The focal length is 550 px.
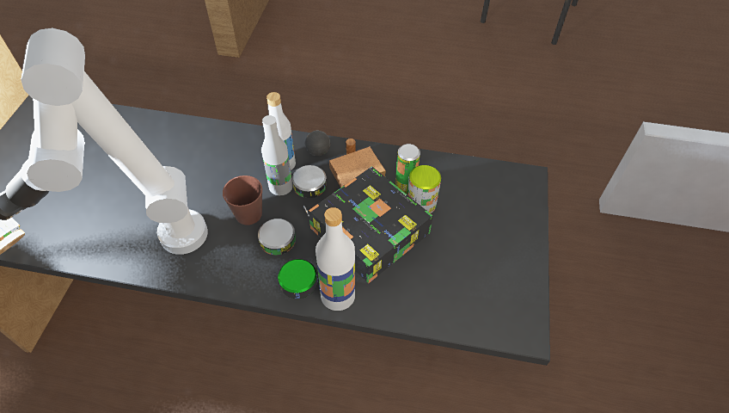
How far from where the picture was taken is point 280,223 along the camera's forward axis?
1.292 metres

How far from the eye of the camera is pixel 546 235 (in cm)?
132.1

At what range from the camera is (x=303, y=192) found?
1362 millimetres

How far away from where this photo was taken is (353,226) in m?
1.242

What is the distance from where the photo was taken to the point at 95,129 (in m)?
0.966

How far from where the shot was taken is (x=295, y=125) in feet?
7.936

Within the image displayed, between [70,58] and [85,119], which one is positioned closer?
[70,58]

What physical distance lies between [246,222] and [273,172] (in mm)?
136

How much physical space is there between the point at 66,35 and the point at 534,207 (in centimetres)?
105.8

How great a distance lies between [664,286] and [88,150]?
1.909 meters

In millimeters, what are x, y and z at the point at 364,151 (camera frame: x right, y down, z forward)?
(-1, -144, 1437)

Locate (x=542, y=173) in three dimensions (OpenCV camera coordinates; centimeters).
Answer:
(46.4, -8.6, 143.8)

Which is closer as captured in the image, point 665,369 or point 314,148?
point 314,148

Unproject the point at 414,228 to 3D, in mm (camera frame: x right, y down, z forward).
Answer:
(113, 49, 1241)

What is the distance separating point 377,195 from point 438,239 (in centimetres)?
17.9

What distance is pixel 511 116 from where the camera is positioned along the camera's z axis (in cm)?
246.4

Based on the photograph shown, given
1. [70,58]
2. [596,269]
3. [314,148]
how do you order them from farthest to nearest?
[596,269] > [314,148] > [70,58]

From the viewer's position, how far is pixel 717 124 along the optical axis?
244.7 cm

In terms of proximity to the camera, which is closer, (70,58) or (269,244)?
(70,58)

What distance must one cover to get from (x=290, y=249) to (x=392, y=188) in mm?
279

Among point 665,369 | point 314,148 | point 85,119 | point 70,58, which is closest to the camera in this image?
point 70,58

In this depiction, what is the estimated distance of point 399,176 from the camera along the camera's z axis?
1346 millimetres

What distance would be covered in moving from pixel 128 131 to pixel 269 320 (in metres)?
0.998
